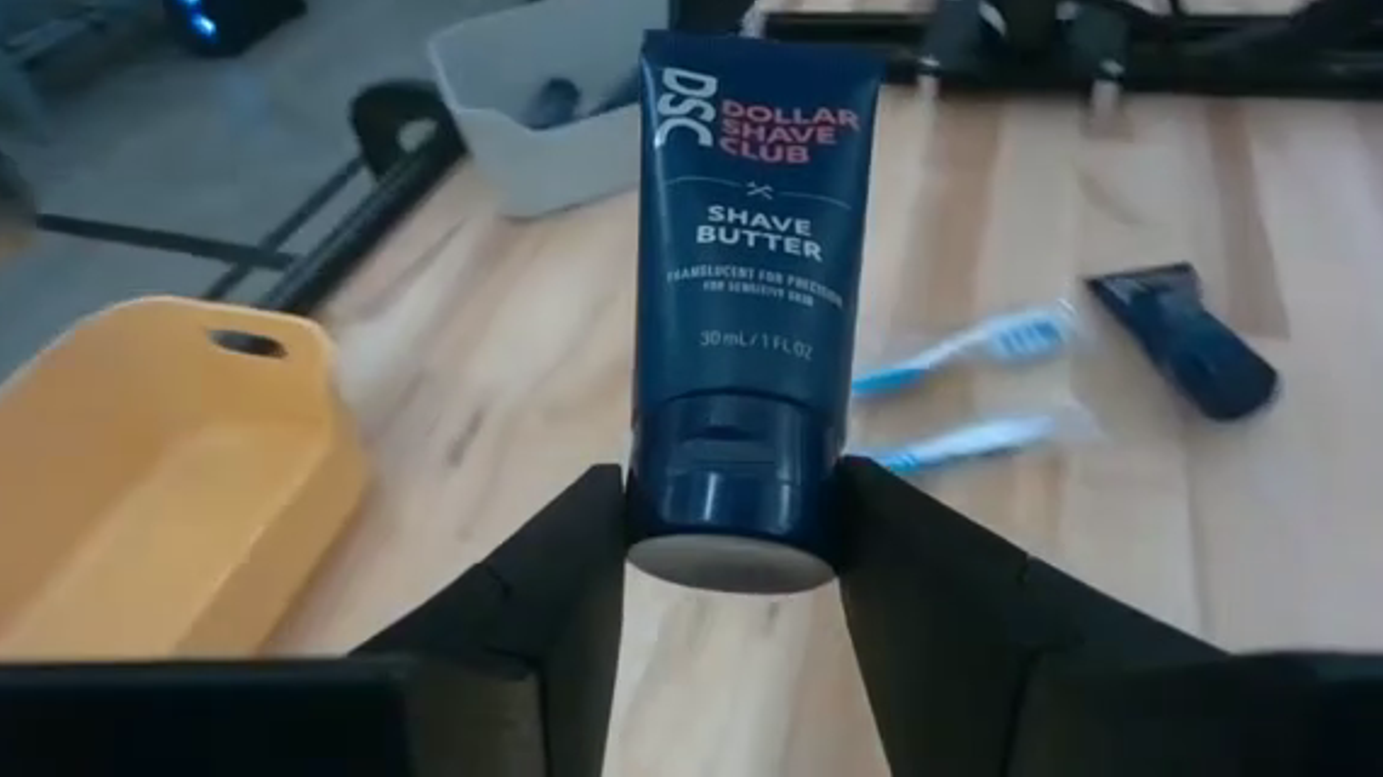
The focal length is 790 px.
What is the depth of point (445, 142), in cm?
56.1
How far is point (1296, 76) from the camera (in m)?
0.46
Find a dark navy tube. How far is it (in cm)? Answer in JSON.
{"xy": [758, 108], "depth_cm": 10.7}
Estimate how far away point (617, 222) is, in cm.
48.0
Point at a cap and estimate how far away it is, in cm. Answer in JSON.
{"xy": [731, 501], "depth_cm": 9.1}
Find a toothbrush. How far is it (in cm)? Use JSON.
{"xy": [1027, 336], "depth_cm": 35.6}
